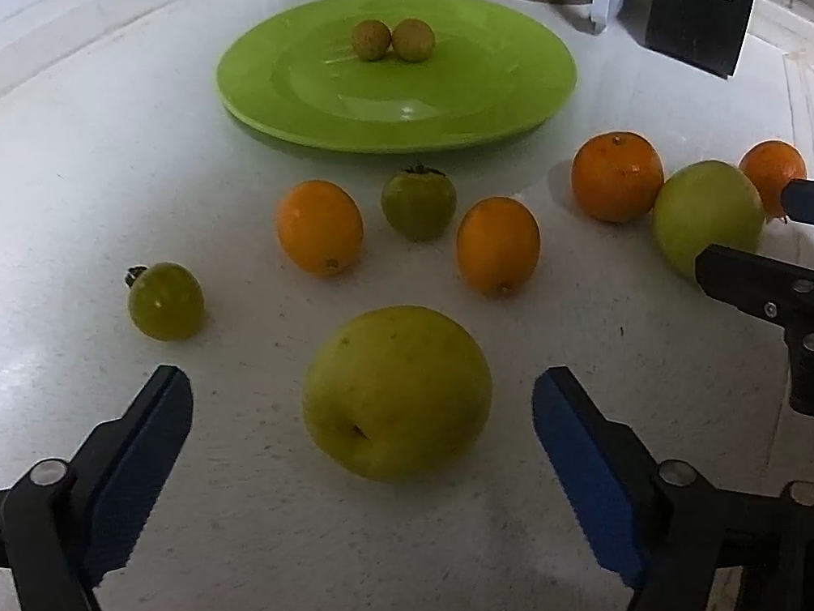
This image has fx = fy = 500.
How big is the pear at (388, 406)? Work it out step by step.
Actual size ≈ 4.7 cm
Opposite edges: (344, 468), (452, 320)
Size in pixels = sqrt((452 - 344)^2 + (468 - 320)^2) = 183 px
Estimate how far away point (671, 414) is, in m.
0.138
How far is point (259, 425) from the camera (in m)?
0.151
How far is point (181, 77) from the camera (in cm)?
32.8
